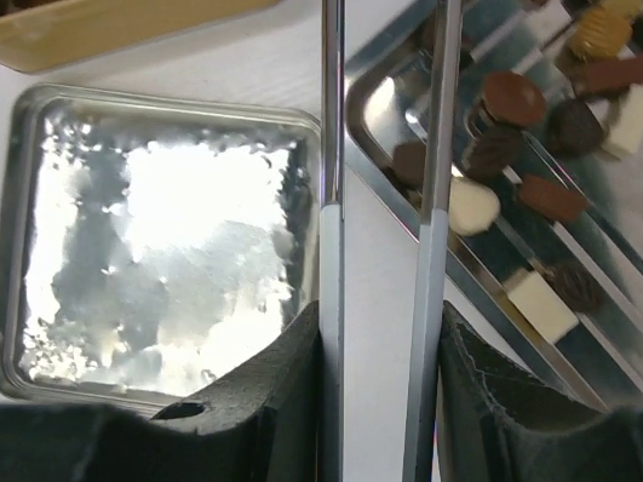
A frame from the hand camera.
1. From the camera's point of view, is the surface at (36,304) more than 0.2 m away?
Yes
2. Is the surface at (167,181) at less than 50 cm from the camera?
Yes
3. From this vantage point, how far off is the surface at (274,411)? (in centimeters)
Approx. 7.9 cm
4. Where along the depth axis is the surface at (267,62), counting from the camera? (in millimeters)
Approx. 309 mm
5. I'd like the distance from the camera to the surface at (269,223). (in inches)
Approx. 12.1 in
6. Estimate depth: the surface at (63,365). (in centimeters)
Approx. 32.8 cm
